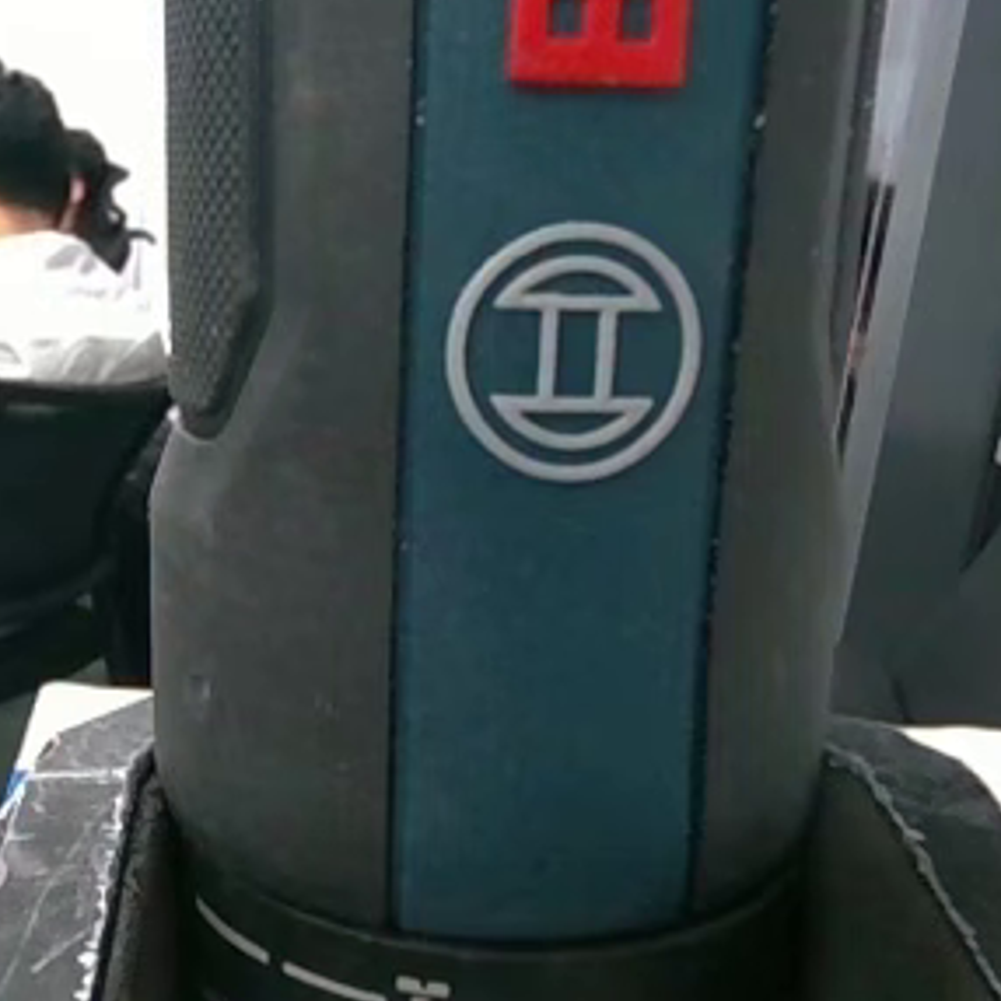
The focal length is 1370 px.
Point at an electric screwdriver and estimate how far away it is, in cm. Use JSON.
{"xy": [523, 15], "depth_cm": 5.9}
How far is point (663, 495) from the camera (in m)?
0.065
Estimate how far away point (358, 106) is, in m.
0.061
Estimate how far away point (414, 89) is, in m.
0.060
